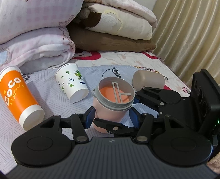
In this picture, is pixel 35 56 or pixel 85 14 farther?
pixel 85 14

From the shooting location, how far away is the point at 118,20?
43.1cm

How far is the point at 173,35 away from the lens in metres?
0.87

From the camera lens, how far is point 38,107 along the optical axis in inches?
5.84

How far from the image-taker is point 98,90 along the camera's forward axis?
14.1cm

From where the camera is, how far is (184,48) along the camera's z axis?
782mm

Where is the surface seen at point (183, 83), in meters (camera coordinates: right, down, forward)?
(0.537, -0.011, 0.621)

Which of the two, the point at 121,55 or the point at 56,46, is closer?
the point at 56,46

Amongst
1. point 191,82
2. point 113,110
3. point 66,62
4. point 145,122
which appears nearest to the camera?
point 145,122

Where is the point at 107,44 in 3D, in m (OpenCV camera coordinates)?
(-0.022, -0.210, 0.503)

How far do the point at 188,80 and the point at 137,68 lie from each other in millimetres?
658

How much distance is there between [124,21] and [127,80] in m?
0.32

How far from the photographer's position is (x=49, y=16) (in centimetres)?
20.5

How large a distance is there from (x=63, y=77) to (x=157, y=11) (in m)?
1.31

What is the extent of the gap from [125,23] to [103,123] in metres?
0.50

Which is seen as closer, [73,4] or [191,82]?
[73,4]

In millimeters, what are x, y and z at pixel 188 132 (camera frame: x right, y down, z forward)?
(59, 36, 55)

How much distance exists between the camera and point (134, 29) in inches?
20.62

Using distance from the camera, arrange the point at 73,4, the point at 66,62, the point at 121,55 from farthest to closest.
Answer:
the point at 121,55 > the point at 66,62 > the point at 73,4

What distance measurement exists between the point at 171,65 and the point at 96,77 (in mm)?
949

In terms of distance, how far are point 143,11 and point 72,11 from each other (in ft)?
1.49

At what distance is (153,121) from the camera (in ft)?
0.27

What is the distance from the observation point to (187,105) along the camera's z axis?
0.13 metres
